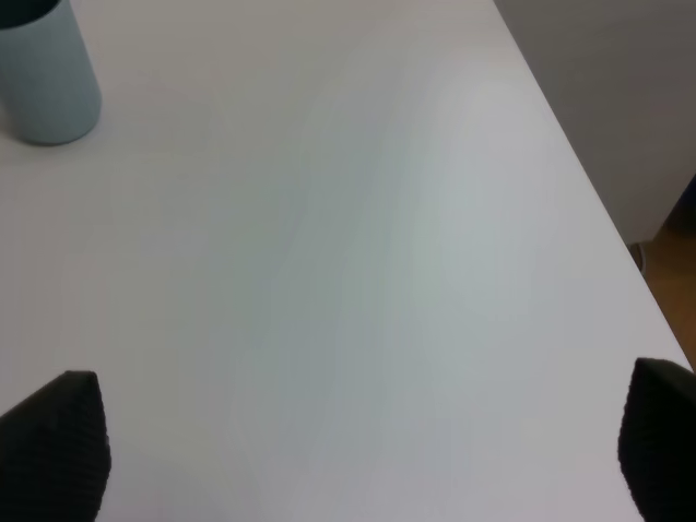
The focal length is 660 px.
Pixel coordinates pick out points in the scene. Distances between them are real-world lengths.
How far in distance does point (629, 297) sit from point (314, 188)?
21.8 cm

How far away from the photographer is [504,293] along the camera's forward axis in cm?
41.9

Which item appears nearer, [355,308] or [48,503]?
[48,503]

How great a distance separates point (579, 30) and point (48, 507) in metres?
0.794

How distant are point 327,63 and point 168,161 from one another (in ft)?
0.541

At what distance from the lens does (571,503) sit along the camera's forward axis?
340 mm

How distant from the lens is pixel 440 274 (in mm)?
424

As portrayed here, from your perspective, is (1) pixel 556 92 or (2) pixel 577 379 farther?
(1) pixel 556 92

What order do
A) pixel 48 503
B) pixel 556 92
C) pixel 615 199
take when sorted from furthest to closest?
pixel 615 199, pixel 556 92, pixel 48 503

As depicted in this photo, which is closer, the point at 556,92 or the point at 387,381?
the point at 387,381

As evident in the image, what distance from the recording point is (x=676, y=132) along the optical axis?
94.8 centimetres

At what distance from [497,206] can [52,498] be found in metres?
0.411

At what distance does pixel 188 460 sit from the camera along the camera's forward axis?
33.7 cm

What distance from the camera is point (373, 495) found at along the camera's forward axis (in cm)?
33.3

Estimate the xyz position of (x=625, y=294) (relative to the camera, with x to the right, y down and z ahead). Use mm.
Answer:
(177, 21, 426)

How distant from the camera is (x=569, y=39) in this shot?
769mm

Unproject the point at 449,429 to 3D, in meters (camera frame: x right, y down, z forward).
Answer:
(0.055, 0.091, 0.359)

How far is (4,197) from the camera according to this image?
433 mm

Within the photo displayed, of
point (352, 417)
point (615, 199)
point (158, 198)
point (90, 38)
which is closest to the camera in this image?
point (352, 417)

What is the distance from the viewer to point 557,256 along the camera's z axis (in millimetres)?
442

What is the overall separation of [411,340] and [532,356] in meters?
0.072

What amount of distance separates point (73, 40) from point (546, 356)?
0.352m

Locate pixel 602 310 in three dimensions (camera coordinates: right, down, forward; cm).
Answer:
(15.9, 3.1, 41.7)
